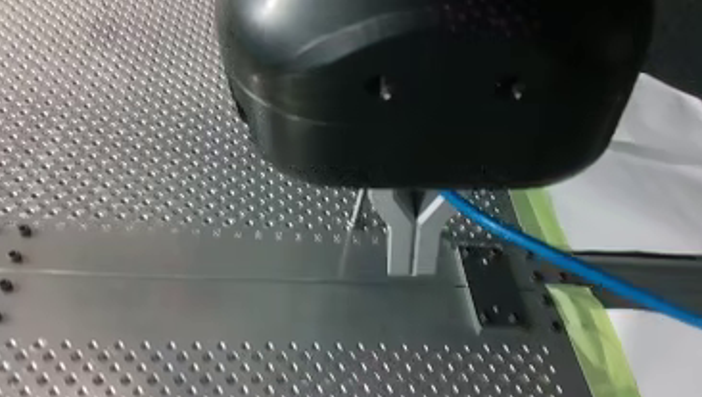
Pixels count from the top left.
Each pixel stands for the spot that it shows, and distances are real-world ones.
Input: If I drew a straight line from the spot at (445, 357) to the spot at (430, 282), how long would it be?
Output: ~85 mm
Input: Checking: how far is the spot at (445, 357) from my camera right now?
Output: ~521 mm
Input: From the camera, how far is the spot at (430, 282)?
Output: ~580 mm
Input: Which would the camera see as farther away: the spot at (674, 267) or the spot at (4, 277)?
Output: the spot at (674, 267)
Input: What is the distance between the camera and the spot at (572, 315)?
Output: ~576 mm
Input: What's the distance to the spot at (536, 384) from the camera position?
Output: ~517 mm
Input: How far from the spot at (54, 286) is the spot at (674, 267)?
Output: ~650 mm
